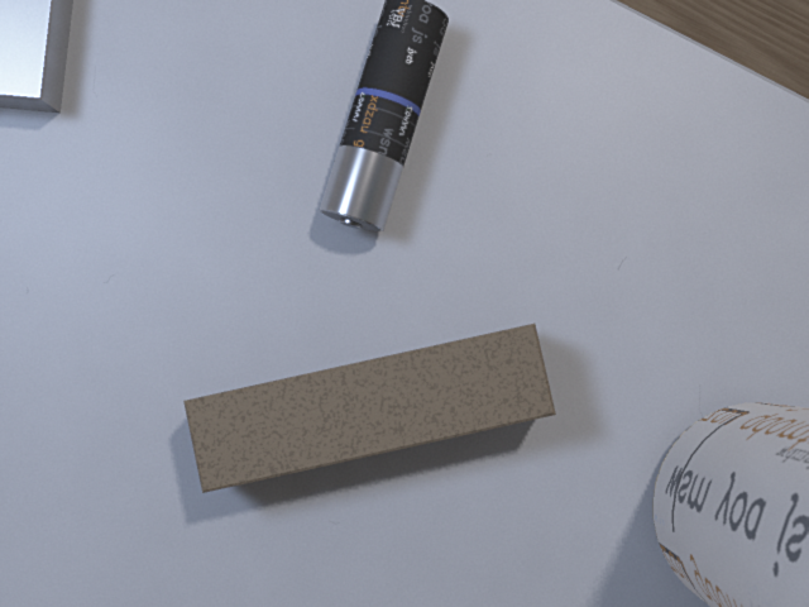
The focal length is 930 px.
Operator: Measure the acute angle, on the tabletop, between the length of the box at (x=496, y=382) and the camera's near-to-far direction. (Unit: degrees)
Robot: 78
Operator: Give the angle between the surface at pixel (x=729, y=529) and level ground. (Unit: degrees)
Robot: 90
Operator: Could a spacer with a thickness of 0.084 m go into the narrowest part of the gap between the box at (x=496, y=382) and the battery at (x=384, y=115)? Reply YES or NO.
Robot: NO
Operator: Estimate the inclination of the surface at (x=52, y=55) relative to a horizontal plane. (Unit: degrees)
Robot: 89
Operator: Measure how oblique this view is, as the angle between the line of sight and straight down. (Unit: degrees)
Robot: 3
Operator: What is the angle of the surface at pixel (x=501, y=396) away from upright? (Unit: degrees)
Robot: 90
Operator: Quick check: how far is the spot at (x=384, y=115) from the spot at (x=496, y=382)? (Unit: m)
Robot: 0.086
